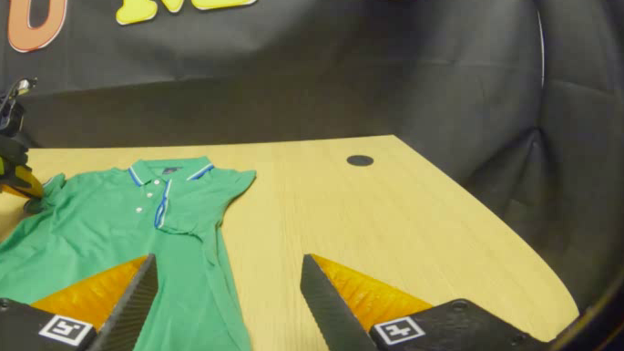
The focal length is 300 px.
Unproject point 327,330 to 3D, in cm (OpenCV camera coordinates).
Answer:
(1.2, 7.8, 11.3)

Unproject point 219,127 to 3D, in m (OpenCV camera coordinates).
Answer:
(-0.210, -0.125, 0.637)

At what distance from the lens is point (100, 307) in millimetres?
79

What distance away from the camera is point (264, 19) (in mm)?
517

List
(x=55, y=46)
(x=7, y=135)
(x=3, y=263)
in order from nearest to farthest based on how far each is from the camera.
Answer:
(x=3, y=263) → (x=7, y=135) → (x=55, y=46)

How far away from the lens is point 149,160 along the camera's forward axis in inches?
22.28

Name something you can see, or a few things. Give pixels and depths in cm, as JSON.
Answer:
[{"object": "sleeve", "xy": [232, 180], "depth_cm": 47.6}, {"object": "desk", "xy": [428, 226], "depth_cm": 37.9}, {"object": "green shirt", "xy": [182, 308], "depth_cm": 24.4}]

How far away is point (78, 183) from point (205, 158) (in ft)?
0.882

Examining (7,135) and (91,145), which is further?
(91,145)

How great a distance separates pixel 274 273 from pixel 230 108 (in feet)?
1.472

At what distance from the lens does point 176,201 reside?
406mm

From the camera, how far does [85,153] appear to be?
0.575 m

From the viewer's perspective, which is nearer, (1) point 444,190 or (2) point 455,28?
(1) point 444,190

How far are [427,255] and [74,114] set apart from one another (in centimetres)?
83.3

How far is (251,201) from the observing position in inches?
17.24

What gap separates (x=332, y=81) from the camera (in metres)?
0.611

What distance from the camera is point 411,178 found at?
50.6 centimetres

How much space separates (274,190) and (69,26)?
0.695m
